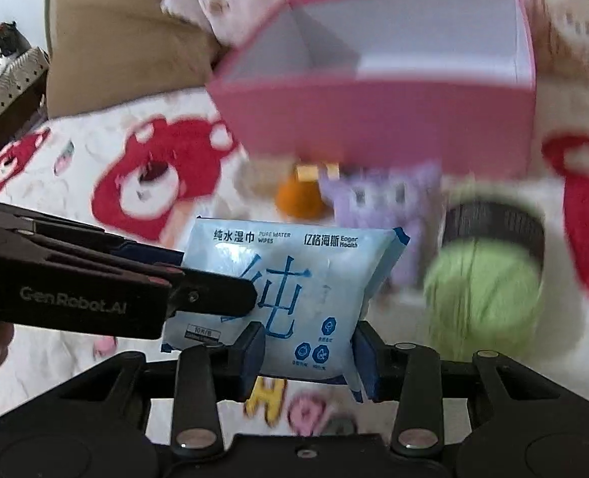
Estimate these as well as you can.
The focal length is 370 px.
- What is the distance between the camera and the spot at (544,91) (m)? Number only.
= 0.308
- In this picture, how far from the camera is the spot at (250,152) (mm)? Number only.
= 348
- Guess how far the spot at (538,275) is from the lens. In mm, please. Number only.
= 174
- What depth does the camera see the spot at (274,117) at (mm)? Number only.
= 306
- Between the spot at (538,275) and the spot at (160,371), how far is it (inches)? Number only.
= 7.4
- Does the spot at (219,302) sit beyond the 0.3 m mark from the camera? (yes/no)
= No.
